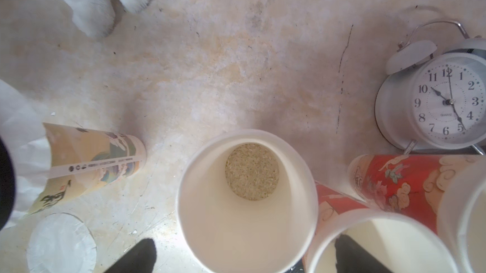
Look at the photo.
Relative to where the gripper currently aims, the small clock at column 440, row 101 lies 23 cm right and 3 cm up.
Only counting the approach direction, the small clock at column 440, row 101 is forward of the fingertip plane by 16 cm.
